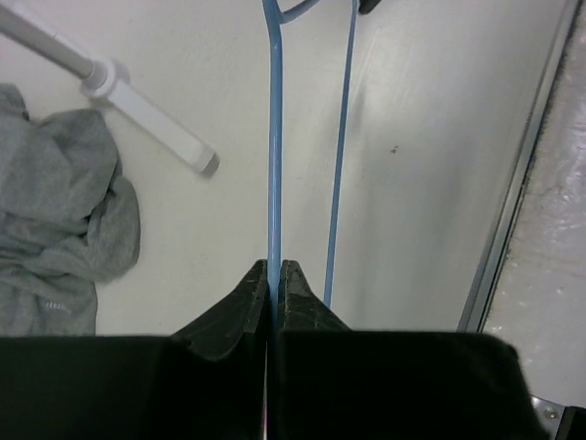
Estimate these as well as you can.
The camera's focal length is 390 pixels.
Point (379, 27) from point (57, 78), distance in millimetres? 416
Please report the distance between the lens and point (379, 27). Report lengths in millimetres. 421
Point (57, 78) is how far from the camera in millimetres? 509
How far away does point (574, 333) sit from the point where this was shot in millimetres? 370
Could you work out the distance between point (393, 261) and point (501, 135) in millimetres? 167
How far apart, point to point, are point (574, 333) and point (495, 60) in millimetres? 281
